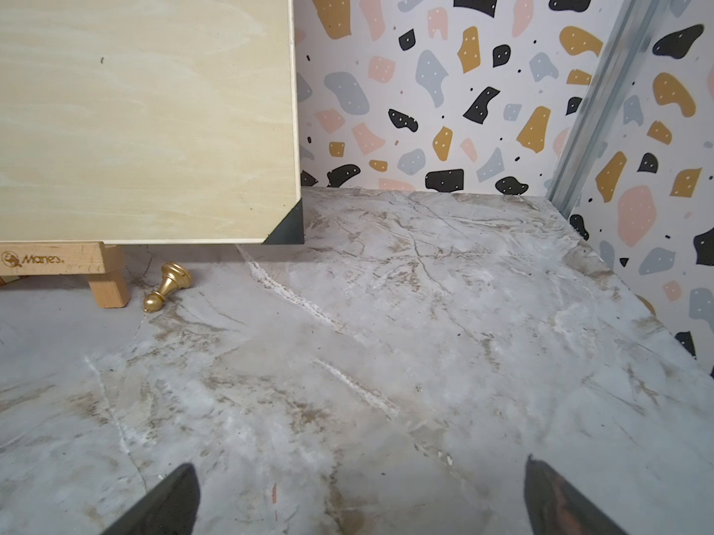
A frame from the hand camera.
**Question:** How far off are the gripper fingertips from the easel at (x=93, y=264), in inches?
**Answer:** About 9.8in

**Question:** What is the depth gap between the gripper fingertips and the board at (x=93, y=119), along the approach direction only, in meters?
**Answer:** About 0.180m

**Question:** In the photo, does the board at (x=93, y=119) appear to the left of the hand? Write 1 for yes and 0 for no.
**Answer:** 1

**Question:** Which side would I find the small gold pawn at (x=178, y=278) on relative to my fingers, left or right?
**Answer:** Left

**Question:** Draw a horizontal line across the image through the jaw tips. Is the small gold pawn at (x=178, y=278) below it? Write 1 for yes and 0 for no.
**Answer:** 0

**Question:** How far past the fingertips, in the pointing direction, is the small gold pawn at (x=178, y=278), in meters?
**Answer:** About 0.183m

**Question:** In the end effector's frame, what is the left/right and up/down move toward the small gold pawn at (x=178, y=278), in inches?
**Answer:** Left: 6.0in; down: 0.9in

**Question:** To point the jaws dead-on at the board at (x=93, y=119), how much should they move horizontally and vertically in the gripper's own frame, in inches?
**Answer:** Left: 7.1in; up: 3.4in

